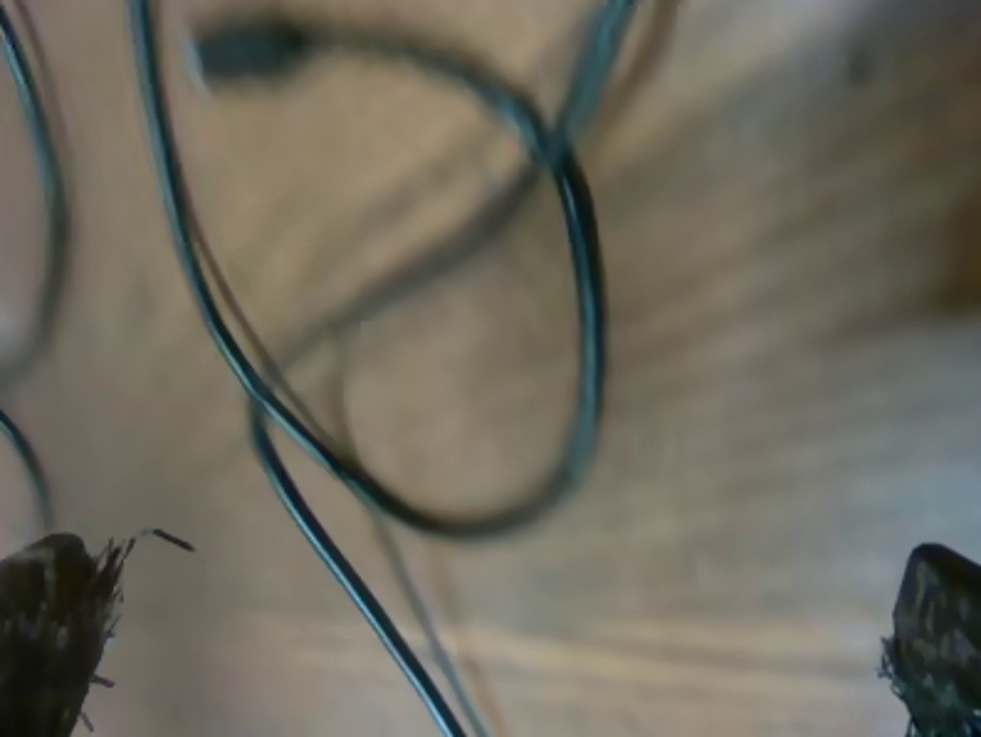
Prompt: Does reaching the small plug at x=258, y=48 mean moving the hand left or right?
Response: Left.

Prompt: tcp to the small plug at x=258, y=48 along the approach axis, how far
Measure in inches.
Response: Around 4.7 in.

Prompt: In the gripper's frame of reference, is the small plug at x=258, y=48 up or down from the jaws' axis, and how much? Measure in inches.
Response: 1.8 in up.

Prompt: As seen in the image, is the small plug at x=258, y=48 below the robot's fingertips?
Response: No.

